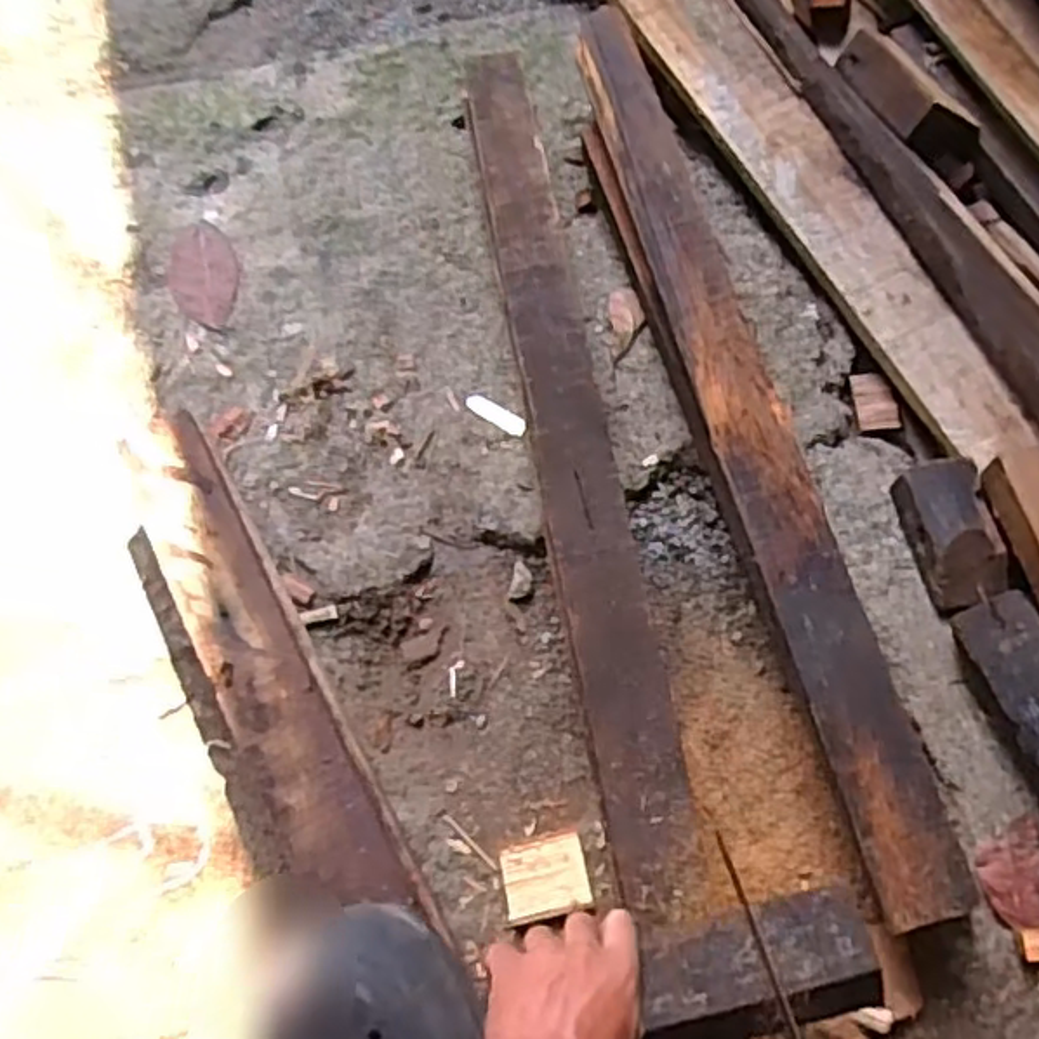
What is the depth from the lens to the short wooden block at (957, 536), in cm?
77.5
